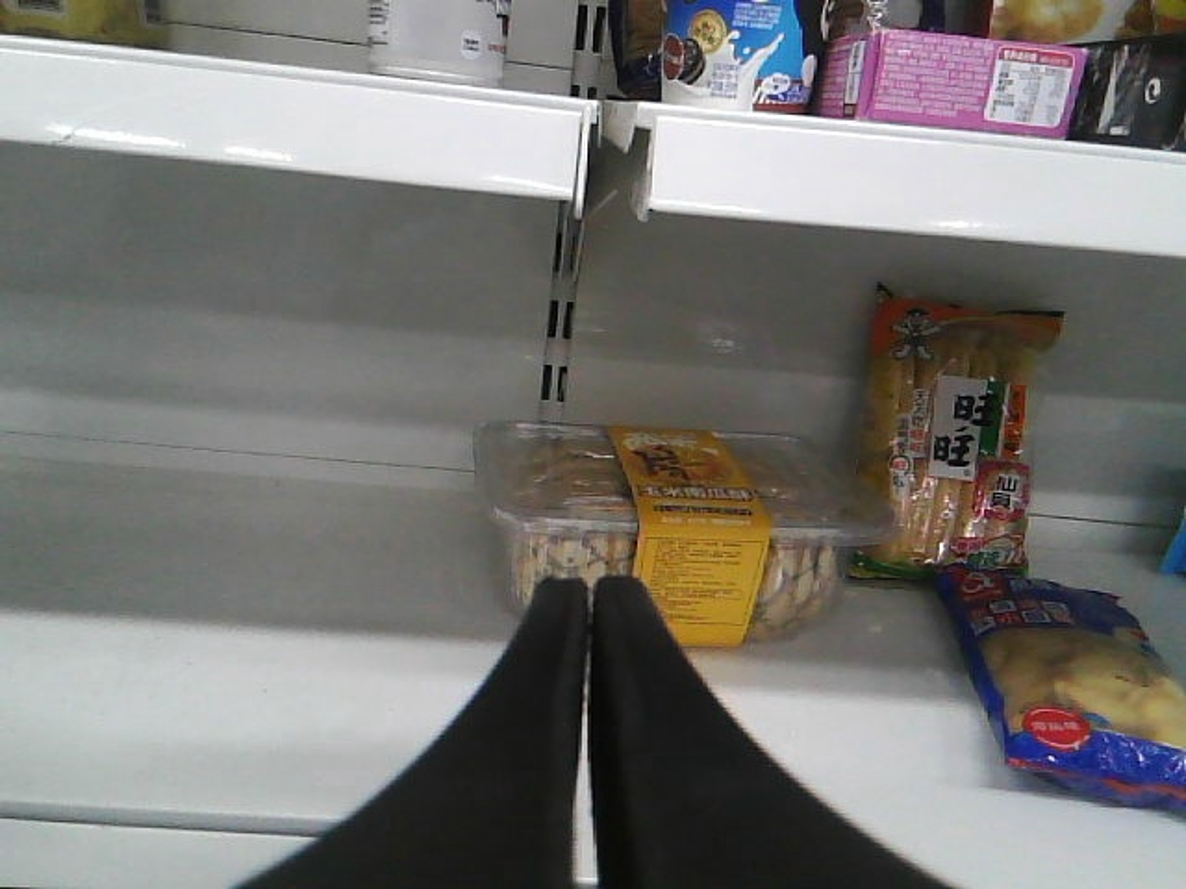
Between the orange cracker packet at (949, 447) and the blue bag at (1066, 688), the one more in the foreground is the blue bag.
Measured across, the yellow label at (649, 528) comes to 8 cm.
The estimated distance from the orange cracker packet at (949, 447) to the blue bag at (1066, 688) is 20 cm.
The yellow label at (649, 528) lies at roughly 50 cm from the camera.
